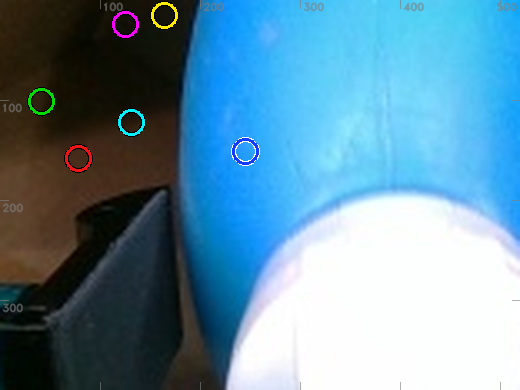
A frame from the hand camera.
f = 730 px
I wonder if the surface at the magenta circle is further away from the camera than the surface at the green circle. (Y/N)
Y
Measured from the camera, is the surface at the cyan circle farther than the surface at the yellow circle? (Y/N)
N
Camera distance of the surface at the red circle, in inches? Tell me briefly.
Depth: 6.6 in.
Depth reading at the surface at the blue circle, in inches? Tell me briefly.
3.1 in from the camera.
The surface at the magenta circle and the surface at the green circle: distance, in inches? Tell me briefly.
approx 2.9 in
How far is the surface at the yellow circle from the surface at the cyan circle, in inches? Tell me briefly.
Looks like 2.2 in.
